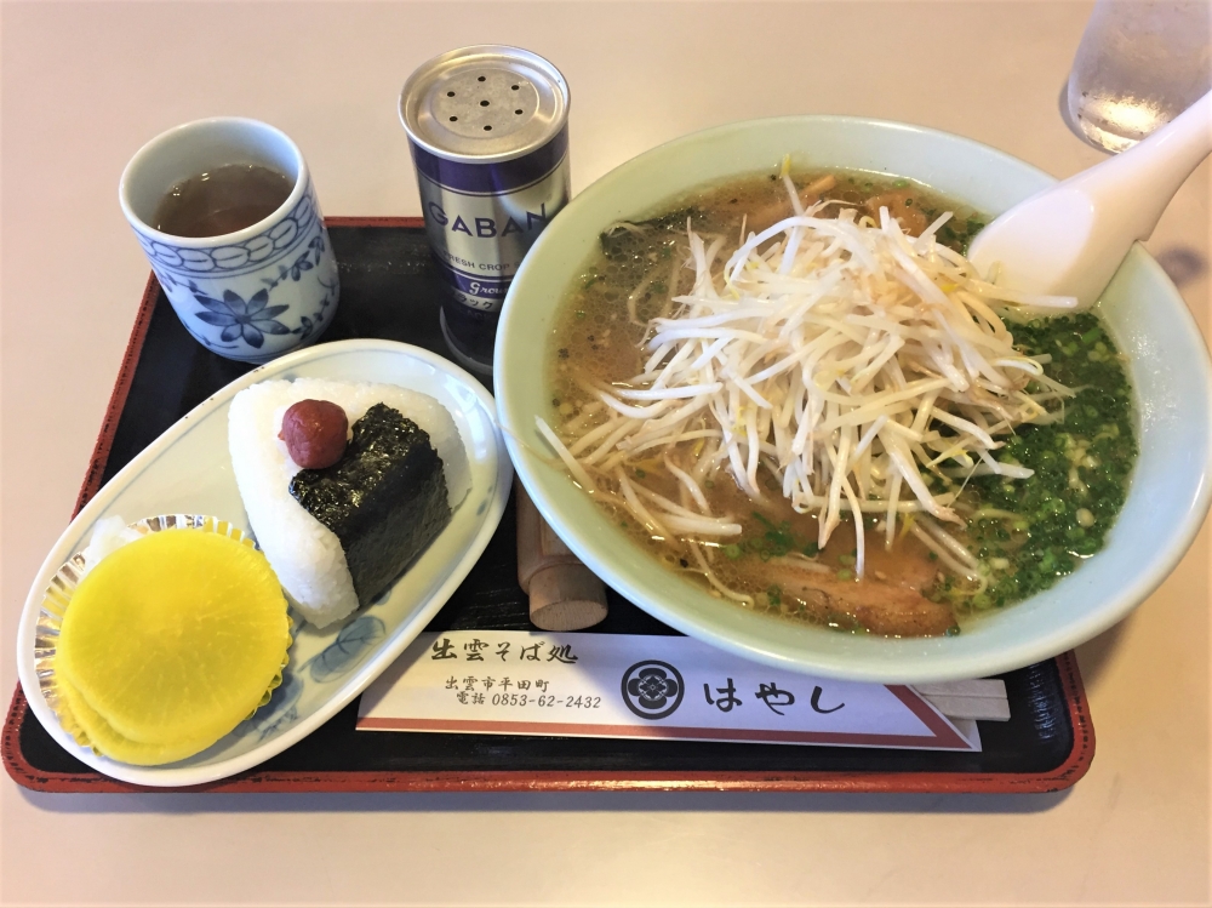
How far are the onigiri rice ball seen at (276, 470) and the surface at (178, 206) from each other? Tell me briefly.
The distance is about 0.112 metres.
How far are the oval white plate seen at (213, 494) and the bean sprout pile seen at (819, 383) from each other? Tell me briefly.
The distance is about 0.204 metres.
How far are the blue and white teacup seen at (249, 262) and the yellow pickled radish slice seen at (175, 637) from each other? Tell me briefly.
The distance is about 0.125 metres.
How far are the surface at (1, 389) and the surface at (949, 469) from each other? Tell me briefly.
The distance is about 0.351 metres.
